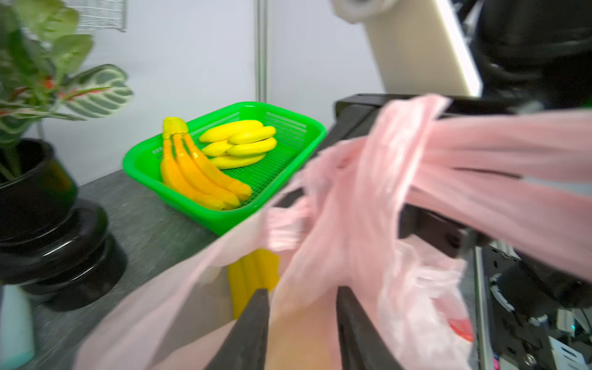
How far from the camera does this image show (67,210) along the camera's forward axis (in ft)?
0.714

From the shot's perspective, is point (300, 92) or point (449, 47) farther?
point (300, 92)

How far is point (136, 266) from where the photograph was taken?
0.310 meters

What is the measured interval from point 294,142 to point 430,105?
0.511 meters

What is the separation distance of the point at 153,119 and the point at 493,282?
77.0 cm

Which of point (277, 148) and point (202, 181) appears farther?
point (277, 148)

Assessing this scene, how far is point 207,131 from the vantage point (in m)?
0.464

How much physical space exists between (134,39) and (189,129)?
0.204m

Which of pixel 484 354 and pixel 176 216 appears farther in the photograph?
pixel 176 216

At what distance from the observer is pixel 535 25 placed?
94mm

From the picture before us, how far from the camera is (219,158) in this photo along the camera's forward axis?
1.548 ft

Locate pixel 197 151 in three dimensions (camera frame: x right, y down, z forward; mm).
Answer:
(-212, -61, 436)

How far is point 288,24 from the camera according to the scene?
0.639m

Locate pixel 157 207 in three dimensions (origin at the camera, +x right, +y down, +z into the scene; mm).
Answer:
(-270, 44, 397)

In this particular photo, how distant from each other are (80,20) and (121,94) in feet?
0.200

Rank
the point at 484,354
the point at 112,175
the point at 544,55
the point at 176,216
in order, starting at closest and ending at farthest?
1. the point at 544,55
2. the point at 484,354
3. the point at 176,216
4. the point at 112,175

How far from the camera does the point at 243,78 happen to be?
2.333 ft

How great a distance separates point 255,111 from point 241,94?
0.199 metres

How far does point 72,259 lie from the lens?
0.747ft

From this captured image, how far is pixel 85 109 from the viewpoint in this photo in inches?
8.65

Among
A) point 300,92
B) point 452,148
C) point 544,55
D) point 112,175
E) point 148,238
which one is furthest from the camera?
point 300,92

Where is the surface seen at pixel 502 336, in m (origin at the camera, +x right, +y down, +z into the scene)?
(0.288, 0.204, 0.293)

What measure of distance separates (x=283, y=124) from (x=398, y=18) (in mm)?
499
